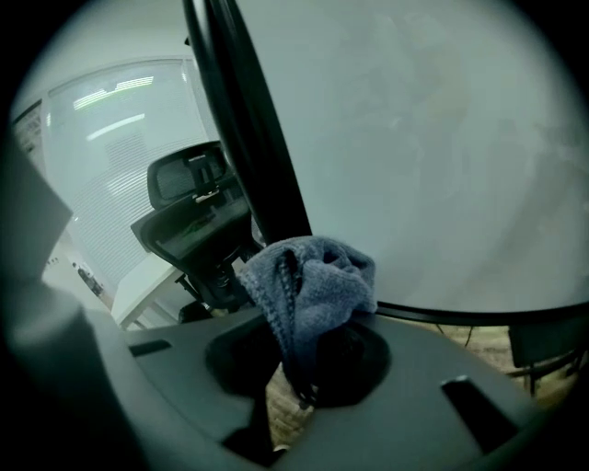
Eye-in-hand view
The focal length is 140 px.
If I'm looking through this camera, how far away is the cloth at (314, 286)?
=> Roughly 3 inches
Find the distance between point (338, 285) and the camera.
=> Roughly 3 inches
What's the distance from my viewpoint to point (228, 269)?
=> Roughly 26 inches
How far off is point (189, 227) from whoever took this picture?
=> Roughly 17 inches
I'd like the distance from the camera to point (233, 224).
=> Roughly 24 inches
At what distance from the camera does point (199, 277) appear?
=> Roughly 23 inches
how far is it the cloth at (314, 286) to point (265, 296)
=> Roughly 1 inch
